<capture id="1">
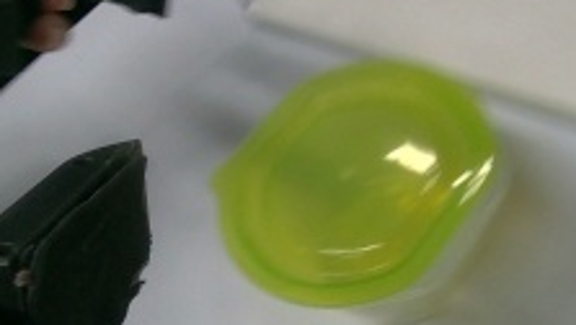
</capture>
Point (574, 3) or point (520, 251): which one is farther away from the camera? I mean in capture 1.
point (574, 3)
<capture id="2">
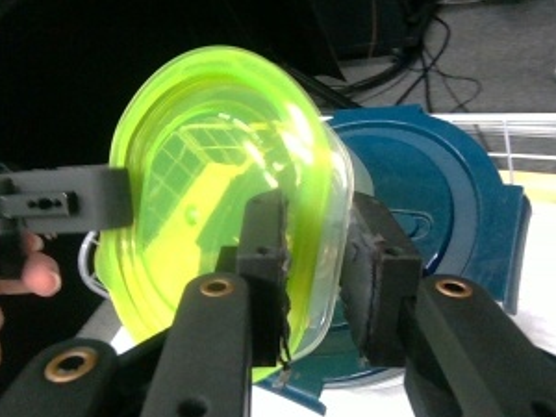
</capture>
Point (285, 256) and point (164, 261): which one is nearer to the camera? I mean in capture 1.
point (285, 256)
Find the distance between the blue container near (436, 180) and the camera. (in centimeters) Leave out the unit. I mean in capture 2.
18.2
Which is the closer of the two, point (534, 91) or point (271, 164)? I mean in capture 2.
point (271, 164)
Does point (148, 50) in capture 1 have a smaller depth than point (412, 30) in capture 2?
yes
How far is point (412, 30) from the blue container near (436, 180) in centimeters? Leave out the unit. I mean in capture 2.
171.8
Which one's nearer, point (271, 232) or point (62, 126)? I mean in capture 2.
point (271, 232)
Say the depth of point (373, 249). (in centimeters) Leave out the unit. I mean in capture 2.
7.9
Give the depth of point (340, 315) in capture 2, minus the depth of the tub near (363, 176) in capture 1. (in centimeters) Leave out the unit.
-4.2
